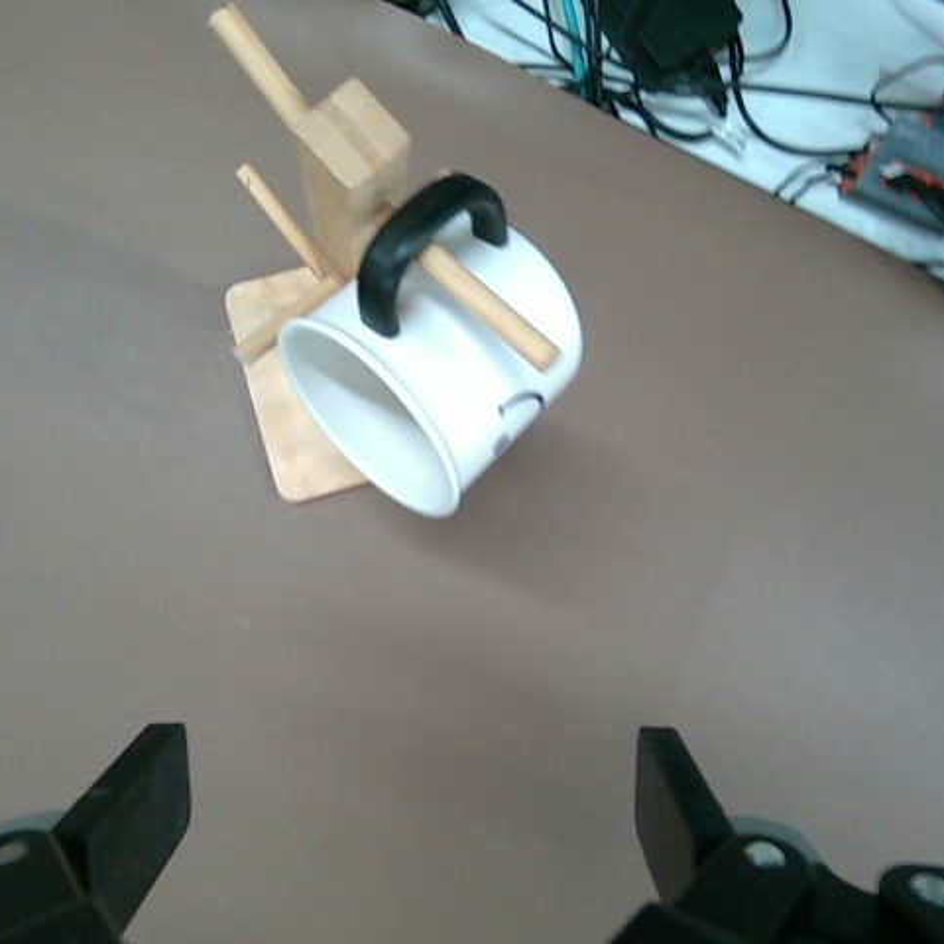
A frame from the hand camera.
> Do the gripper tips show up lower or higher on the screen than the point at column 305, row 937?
higher
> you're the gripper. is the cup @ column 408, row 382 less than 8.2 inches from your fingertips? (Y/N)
Y
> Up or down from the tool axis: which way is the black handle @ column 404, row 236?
up
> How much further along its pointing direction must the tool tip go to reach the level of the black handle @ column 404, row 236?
8.6 centimeters
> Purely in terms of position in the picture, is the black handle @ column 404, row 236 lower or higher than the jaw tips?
higher
